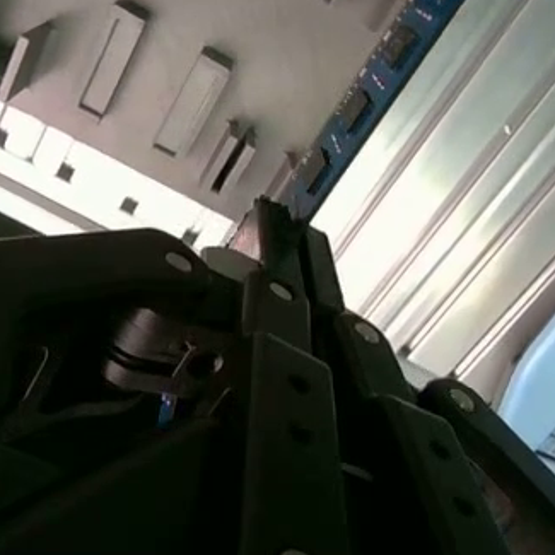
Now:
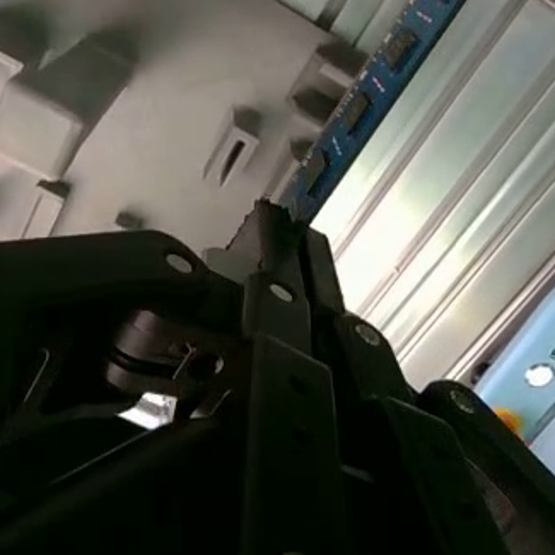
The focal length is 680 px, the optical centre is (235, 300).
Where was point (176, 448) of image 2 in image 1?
on the gripper
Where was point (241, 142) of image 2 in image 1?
out of view
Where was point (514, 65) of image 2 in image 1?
out of view
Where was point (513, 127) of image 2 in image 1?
out of view
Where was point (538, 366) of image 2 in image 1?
out of view
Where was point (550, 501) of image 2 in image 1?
on the gripper
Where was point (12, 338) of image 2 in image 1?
on the gripper
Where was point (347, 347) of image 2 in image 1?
on the gripper
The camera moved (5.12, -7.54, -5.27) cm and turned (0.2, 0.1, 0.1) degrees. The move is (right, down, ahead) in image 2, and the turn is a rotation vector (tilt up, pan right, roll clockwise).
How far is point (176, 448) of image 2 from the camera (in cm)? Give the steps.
Match in image 1: it moves with the camera, so can't triangulate
Depth ≈ 8.5 cm
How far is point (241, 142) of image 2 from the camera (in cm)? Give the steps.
Match in image 1: out of view, so can't triangulate
Depth ≈ 35.3 cm
